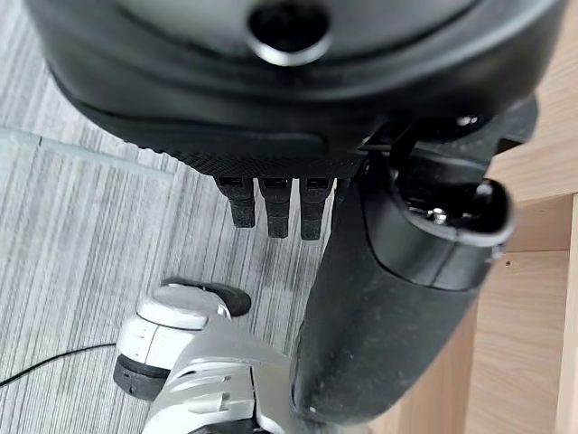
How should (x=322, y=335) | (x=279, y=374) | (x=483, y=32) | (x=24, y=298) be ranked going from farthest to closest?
(x=24, y=298) > (x=279, y=374) > (x=322, y=335) > (x=483, y=32)

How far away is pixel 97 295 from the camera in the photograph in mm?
521

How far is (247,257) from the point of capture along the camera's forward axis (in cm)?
62.3

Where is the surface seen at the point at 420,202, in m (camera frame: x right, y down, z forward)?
(0.027, -0.006, 0.062)

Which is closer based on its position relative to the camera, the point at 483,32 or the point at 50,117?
the point at 483,32

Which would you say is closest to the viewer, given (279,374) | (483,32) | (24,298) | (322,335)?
(483,32)

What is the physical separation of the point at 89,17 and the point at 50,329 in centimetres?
66.1

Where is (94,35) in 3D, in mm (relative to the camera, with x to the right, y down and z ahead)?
(-30, -28, 39)

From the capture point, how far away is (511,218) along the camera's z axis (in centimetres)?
5.7

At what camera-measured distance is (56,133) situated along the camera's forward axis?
0.51 metres

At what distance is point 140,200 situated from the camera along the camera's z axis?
0.55 meters

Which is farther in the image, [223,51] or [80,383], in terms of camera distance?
[80,383]

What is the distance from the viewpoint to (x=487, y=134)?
55mm

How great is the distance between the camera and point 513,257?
2.279 feet

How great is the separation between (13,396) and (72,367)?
0.334 feet

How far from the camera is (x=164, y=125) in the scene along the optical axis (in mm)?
51

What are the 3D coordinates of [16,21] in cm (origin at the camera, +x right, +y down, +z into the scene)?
(-53.4, -38.8, 48.8)

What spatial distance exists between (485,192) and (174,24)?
0.216 ft

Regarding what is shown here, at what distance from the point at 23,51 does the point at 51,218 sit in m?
0.32

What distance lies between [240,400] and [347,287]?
0.14m

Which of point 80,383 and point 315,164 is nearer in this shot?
point 315,164

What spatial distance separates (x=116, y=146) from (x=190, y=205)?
17.7 centimetres

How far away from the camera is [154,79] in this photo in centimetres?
4.4
